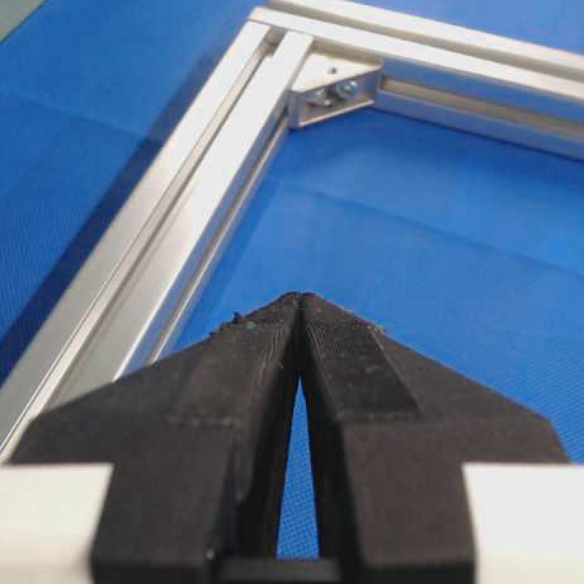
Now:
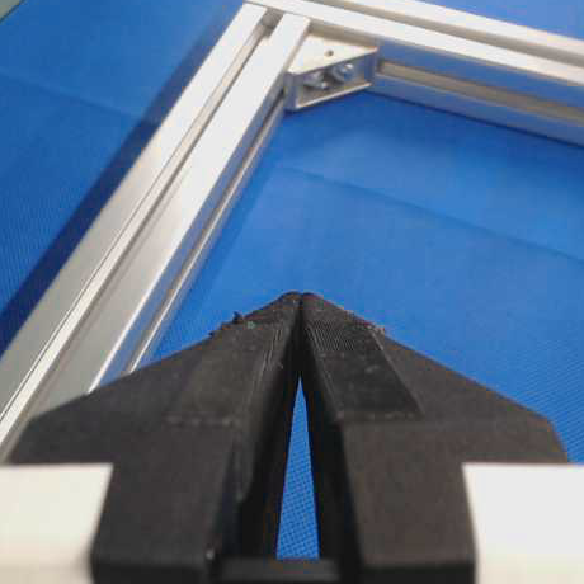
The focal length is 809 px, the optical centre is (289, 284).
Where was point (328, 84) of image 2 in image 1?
[331, 101]
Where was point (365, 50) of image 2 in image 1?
[368, 67]
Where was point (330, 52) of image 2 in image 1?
[333, 70]
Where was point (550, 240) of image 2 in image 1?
[556, 257]
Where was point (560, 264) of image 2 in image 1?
[566, 281]
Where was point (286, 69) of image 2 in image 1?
[289, 87]
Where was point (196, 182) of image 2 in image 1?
[200, 201]
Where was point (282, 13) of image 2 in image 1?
[285, 31]
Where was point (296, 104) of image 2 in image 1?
[300, 122]
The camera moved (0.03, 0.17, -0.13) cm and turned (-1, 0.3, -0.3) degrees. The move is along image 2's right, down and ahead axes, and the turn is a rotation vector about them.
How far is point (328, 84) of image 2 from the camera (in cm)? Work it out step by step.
In image 1: (331, 101)
Lens distortion: small
Without the rotation = (331, 101) rotated by (1, -0.3, 0.3) degrees = (328, 86)
Parallax in y = 86 - 84 = 2 px, too small to triangulate
Depth ≈ 33.0 cm
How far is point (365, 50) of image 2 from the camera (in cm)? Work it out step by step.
In image 1: (368, 67)
Lens distortion: small
Without the rotation = (368, 67) rotated by (1, -0.3, 0.3) degrees = (365, 52)
Parallax in y = 52 - 50 = 2 px, too small to triangulate
Depth ≈ 32.7 cm
